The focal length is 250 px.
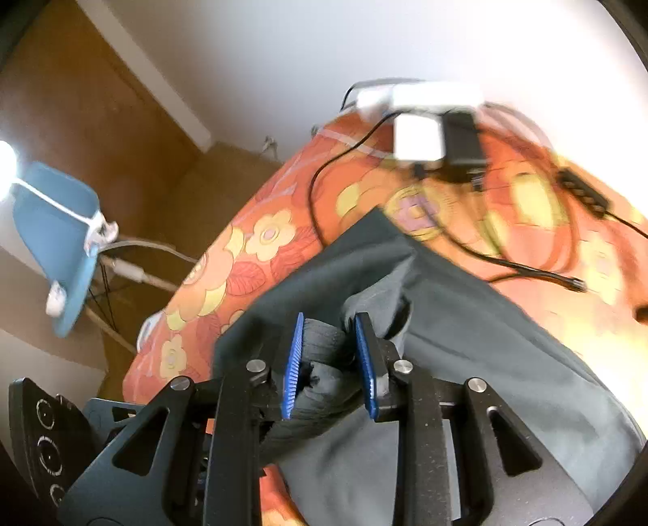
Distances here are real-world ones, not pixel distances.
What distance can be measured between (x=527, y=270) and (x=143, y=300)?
4.136ft

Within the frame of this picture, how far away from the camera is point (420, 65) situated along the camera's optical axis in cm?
21.7

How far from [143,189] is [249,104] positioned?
3.383 ft

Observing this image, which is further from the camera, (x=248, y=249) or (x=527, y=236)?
(x=248, y=249)

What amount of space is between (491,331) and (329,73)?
0.41m

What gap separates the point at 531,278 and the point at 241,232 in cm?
31.8

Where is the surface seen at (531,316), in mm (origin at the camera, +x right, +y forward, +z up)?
(159, 139, -47)

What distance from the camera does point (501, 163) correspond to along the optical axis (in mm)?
201

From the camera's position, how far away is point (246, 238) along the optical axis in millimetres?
298

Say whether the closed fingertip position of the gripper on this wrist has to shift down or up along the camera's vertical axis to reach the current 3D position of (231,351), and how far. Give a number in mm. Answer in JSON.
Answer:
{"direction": "down", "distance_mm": 49}

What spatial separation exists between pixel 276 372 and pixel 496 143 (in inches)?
11.83

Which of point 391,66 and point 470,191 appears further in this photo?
point 391,66

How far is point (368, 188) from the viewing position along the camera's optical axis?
0.26 metres

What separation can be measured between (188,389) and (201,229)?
1041 millimetres

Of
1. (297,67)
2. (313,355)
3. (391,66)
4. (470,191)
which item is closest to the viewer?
(313,355)

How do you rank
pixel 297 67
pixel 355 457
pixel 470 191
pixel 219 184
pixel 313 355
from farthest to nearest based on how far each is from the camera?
1. pixel 219 184
2. pixel 297 67
3. pixel 470 191
4. pixel 355 457
5. pixel 313 355

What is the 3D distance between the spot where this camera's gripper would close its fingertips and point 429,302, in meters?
0.10

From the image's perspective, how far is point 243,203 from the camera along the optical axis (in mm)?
909

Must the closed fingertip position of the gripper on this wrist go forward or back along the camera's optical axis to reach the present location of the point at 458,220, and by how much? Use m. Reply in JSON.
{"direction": "forward", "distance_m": 0.070}

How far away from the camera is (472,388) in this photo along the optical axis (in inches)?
2.48

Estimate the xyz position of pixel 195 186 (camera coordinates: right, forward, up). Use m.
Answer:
(-0.690, 1.171, 0.366)

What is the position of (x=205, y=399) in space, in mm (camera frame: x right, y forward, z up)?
(-38, 63, -46)

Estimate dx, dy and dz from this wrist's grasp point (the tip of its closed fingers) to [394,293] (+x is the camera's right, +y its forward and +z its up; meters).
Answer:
(0.039, 0.010, 0.014)

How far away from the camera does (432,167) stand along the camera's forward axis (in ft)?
0.71

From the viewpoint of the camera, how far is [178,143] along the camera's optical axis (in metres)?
1.19

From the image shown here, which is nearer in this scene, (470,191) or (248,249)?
(470,191)

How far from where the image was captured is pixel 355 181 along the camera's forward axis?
0.876ft
